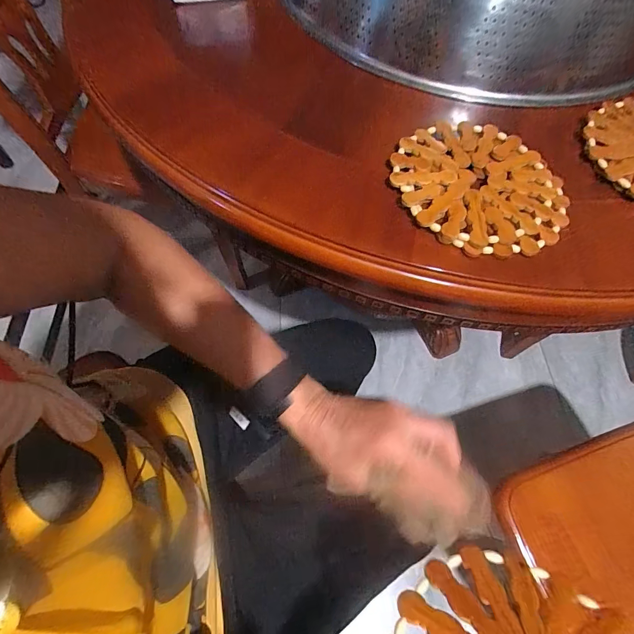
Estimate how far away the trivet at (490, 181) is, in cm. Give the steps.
Edge pixels: (389, 182), (562, 182)
Actual size ≈ 17.5 cm
Apparent size = 562 - 389 = 173 px
Focal length ≈ 370 px
Distance from the camera = focal length · actual size / apparent size = 370 · 17.5 / 173 = 37.4 cm
